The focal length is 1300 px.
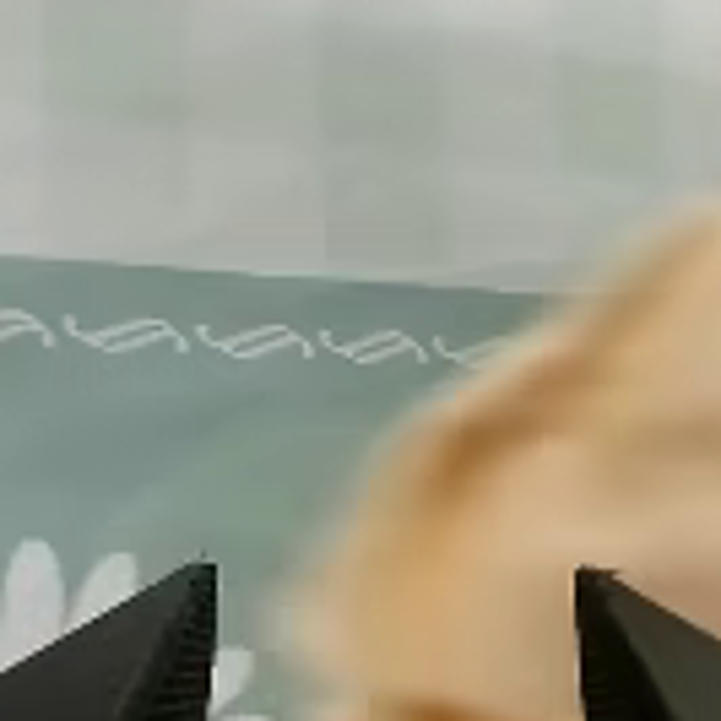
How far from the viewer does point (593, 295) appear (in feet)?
1.29

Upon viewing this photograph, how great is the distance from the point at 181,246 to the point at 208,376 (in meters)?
0.04

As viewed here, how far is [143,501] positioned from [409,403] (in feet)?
0.26

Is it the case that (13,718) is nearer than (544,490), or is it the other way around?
(13,718)

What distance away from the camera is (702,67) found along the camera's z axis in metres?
0.42

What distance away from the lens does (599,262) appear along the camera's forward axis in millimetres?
395

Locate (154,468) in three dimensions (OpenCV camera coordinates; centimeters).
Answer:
(-5.2, 2.8, 33.3)

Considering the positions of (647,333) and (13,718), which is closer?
(13,718)

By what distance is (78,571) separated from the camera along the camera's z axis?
0.32 metres

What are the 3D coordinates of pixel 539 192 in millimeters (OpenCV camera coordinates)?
(54, -51, 392)

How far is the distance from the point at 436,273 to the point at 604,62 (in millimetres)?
95

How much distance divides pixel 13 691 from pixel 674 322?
1.114 feet

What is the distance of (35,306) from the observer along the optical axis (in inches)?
12.95

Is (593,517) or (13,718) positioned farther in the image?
(593,517)

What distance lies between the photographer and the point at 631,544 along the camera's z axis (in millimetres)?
380

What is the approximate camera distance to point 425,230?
374mm

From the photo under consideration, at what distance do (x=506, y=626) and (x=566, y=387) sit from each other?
73mm

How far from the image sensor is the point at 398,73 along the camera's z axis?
1.249ft

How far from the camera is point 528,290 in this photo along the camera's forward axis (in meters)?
0.38

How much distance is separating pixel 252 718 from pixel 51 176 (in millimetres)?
147

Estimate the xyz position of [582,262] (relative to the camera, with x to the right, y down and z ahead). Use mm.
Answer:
(67, -30, 393)
